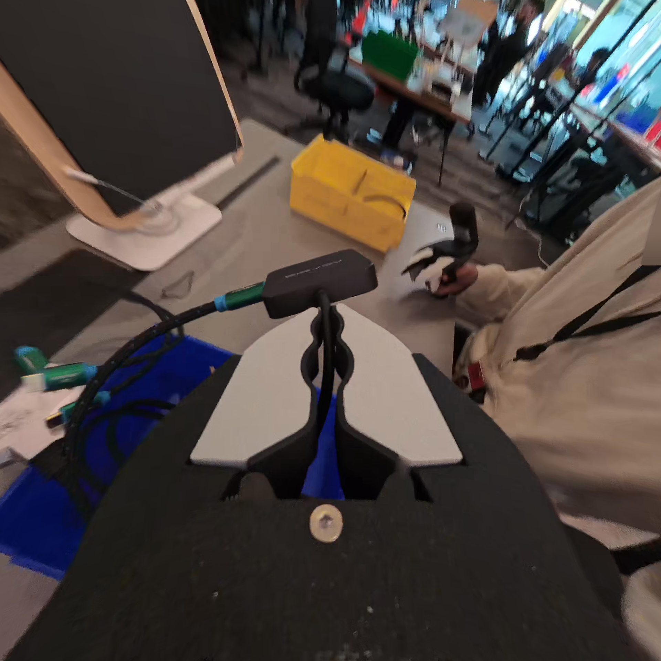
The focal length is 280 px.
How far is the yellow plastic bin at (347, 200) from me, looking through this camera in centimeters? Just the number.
61.7
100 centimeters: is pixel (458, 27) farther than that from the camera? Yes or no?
Yes
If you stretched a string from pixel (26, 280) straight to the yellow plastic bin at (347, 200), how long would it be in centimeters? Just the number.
56.9
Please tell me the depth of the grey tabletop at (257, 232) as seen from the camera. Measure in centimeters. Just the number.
60.5
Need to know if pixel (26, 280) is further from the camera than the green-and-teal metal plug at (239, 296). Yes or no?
Yes
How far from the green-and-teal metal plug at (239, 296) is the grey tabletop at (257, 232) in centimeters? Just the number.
50.7
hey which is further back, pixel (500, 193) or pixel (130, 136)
pixel (500, 193)
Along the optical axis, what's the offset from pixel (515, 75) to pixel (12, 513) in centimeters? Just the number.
-376.2
